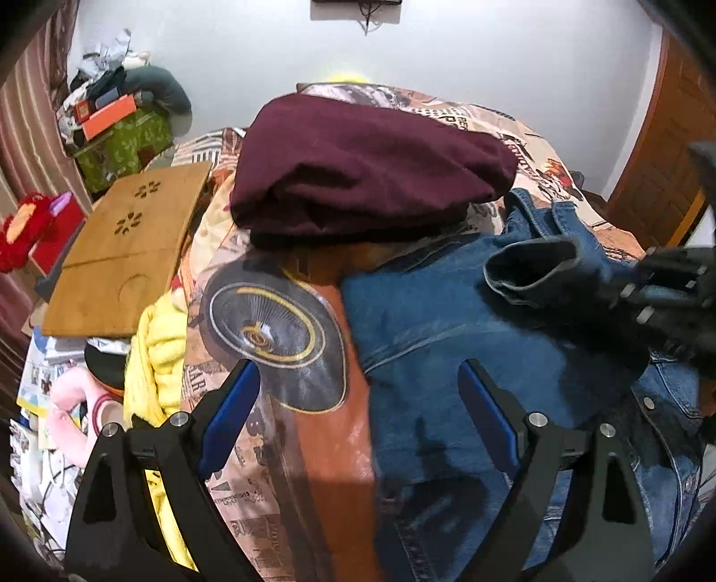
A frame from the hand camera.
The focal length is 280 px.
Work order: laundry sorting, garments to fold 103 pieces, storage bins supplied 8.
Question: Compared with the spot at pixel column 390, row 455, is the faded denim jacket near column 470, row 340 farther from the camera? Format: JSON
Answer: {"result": true}

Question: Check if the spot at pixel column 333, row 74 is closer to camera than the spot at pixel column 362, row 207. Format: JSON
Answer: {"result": false}

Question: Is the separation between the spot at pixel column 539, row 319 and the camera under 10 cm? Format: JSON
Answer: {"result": false}

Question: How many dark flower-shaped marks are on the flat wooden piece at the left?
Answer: Two

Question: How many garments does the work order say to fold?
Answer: 103 pieces

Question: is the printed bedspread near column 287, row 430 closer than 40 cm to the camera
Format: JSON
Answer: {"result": true}

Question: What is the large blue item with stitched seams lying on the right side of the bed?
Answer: It is a denim garment.

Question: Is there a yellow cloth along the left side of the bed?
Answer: Yes

